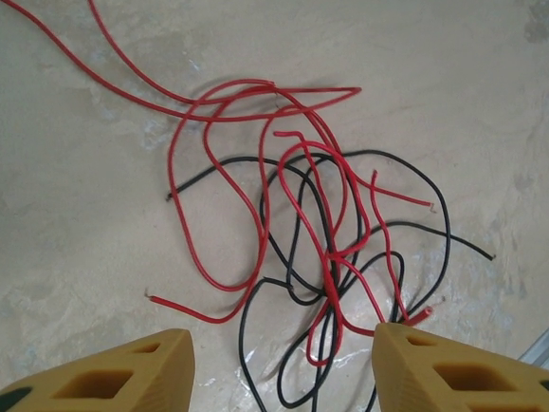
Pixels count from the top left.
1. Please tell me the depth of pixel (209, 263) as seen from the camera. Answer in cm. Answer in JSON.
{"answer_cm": 25.0}
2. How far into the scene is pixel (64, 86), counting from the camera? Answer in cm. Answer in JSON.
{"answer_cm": 23.8}
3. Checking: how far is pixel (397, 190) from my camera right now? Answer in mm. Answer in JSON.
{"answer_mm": 302}
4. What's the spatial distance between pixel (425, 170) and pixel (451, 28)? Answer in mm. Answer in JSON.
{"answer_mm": 144}
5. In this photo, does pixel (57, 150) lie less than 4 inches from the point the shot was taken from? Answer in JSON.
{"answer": false}
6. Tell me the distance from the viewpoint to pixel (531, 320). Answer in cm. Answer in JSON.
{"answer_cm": 32.5}
